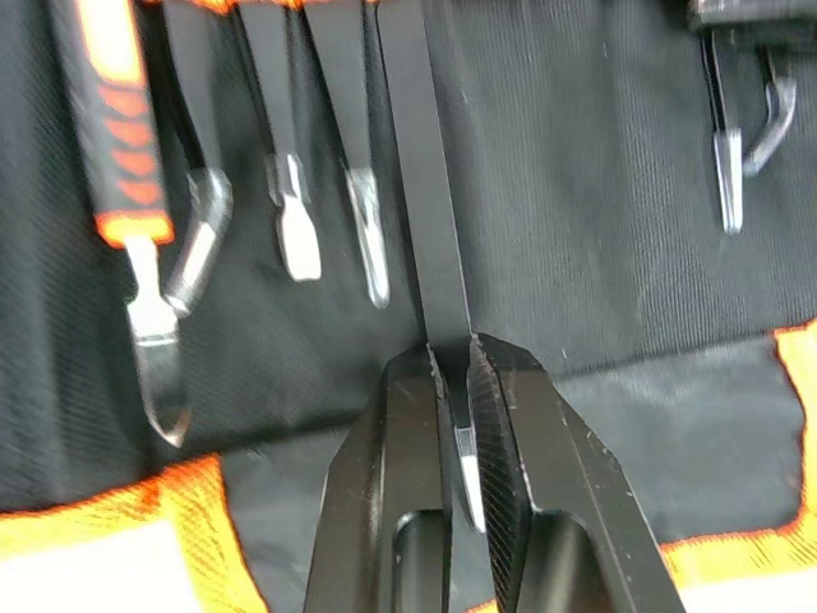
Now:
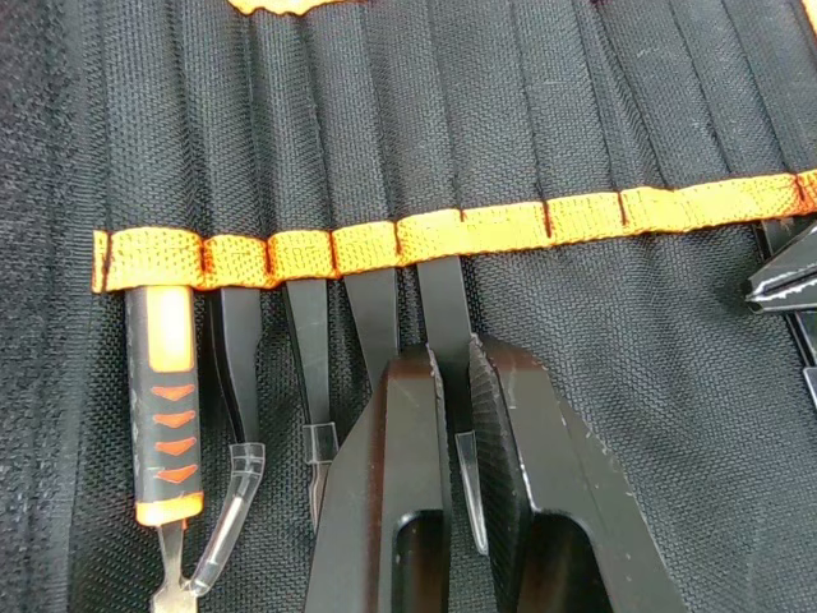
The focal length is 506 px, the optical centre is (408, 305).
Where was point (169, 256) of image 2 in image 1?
out of view
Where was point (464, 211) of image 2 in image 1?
out of view
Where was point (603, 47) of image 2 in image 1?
out of view
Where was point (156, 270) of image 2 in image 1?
out of view
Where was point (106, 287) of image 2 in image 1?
out of view
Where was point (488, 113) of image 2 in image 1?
out of view
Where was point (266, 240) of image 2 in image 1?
out of view
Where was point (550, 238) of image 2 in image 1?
out of view
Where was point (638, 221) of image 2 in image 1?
out of view
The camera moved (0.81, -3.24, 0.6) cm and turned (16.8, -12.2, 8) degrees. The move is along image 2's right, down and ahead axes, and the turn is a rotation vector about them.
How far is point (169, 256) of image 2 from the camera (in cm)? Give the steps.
In image 1: out of view, so can't triangulate
Depth by eye: about 9.0 cm
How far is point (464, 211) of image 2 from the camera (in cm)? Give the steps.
In image 1: out of view, so can't triangulate
Depth by eye: about 10.4 cm
